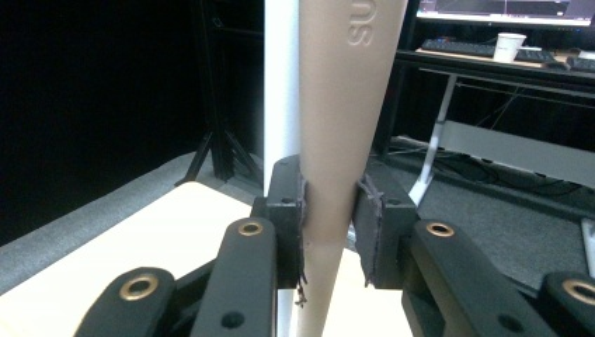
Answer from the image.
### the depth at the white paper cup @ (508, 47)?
3.1 ft

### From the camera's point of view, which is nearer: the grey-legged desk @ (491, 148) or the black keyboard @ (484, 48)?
the black keyboard

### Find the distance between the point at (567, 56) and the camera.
3.4 ft

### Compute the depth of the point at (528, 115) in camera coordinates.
5.0 ft

